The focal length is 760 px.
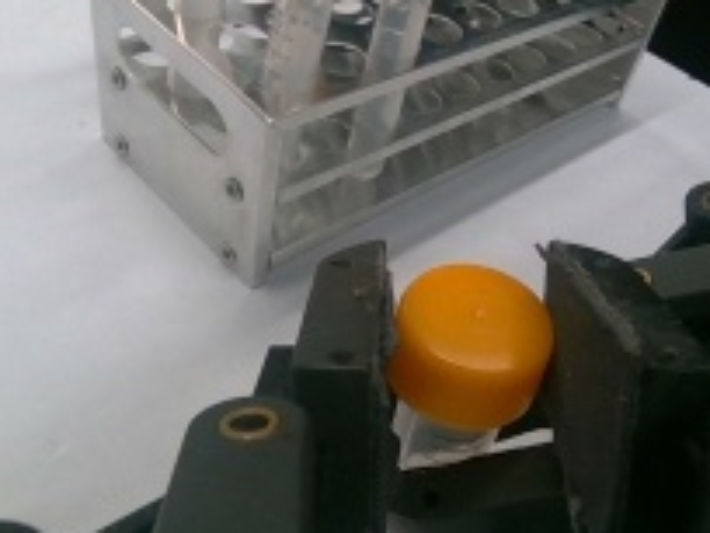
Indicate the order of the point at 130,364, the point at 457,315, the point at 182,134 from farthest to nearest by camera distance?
the point at 182,134, the point at 130,364, the point at 457,315

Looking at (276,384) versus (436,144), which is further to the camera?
(436,144)

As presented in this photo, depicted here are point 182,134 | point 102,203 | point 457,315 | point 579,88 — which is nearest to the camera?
point 457,315

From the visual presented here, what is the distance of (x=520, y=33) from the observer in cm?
28.6

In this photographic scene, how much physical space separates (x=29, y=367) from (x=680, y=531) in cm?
20.8

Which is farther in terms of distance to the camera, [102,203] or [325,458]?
[102,203]

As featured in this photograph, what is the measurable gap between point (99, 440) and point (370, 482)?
0.17 metres

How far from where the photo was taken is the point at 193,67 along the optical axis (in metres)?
0.24

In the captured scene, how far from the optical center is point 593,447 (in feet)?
0.27

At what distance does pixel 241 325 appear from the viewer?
0.26 m

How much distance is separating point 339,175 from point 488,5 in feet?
0.32

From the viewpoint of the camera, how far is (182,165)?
0.899 feet

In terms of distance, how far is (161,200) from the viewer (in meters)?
0.30

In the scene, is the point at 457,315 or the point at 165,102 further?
the point at 165,102

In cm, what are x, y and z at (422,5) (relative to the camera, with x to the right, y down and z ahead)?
(2.2, -8.3, 24.4)

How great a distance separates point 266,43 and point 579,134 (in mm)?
192

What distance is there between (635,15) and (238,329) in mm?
238

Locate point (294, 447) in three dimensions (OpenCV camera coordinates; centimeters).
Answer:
(-0.5, 1.6, 6.7)

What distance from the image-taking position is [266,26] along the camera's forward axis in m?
0.26

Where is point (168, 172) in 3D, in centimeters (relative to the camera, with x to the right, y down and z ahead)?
(-6.8, -3.4, 28.4)

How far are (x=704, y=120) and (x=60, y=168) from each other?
1.073 feet

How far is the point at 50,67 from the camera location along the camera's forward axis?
0.34 metres

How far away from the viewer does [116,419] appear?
228 mm
